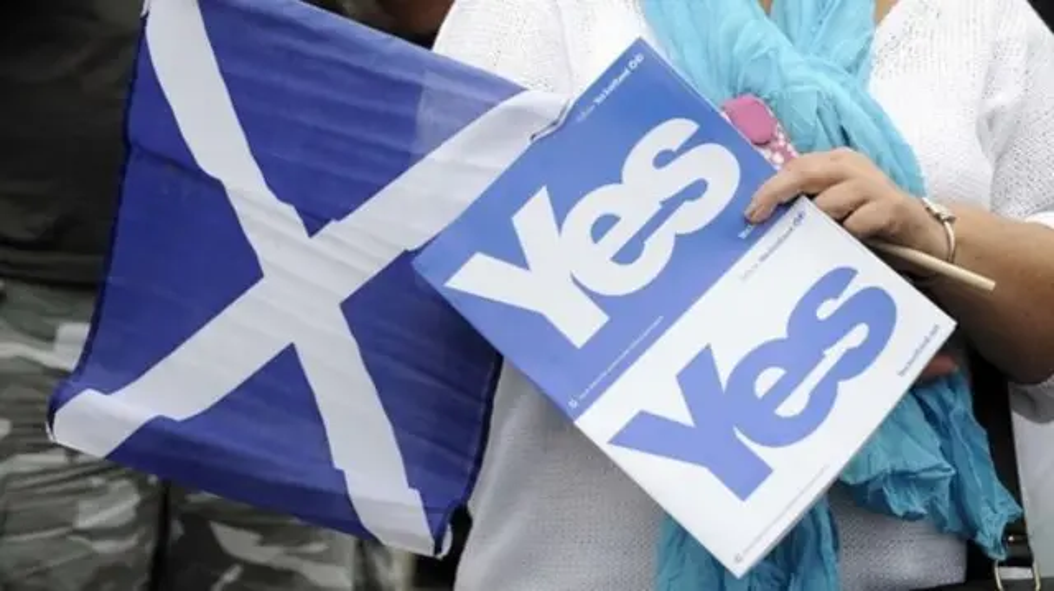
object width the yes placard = 0.2 m
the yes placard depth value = 1.8 m
